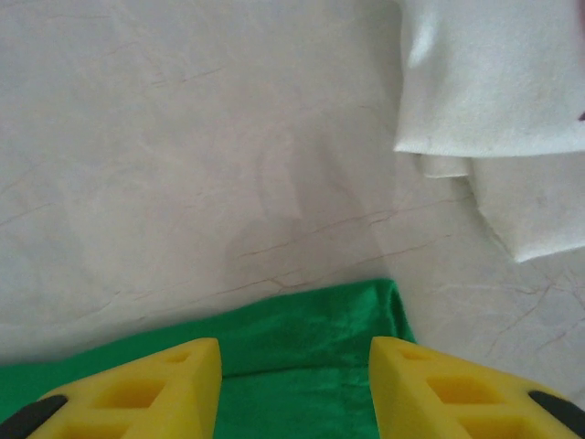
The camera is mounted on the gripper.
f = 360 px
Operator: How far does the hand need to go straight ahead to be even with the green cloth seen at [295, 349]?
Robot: About 1.4 centimetres along the axis.
